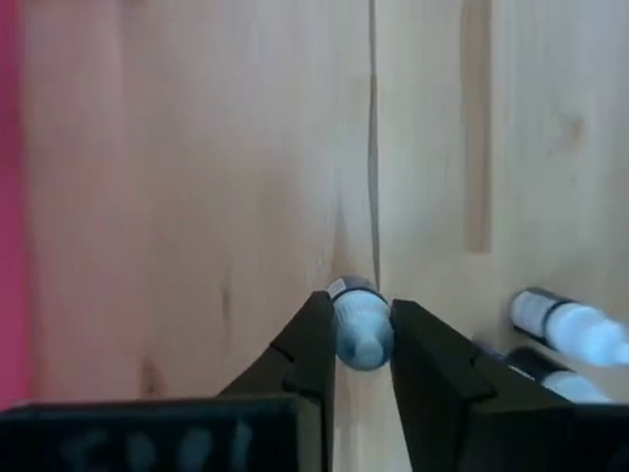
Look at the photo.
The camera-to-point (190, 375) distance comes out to 6.1 inches.
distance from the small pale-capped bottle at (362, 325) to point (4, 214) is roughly 5.0 inches
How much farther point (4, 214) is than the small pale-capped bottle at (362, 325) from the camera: 1.9 inches.
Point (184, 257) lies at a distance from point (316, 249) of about 1.8 inches.
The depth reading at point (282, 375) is 2.5 inches.
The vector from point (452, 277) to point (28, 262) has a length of 5.9 inches.
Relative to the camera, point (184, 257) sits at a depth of 5.9 inches.
